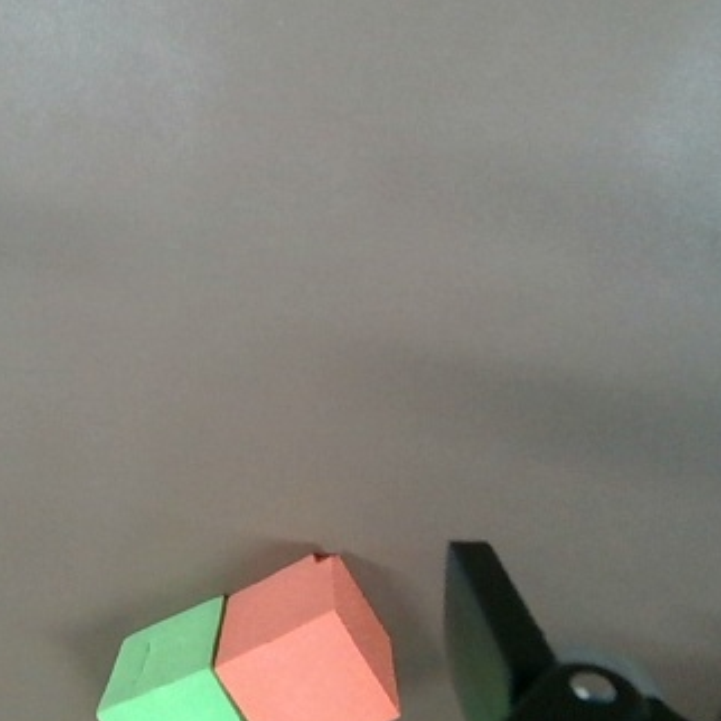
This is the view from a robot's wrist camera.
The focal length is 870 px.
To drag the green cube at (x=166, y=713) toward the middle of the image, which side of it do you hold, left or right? right
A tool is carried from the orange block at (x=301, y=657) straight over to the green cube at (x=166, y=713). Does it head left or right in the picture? left
